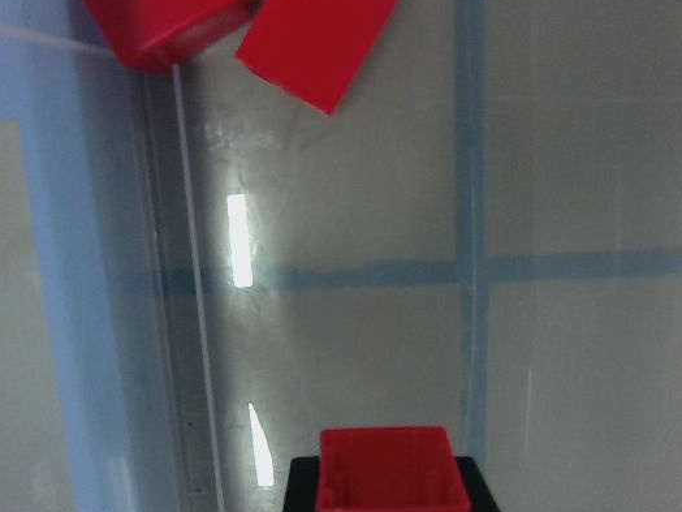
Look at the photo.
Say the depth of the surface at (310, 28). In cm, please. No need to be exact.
Its depth is about 17 centimetres.
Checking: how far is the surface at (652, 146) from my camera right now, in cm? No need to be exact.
The surface at (652, 146) sits about 21 centimetres away.
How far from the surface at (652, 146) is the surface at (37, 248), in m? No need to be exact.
roughly 0.20 metres
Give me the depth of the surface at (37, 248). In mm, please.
148 millimetres.
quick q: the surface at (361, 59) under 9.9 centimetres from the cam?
No.
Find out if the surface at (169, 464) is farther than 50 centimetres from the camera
No.
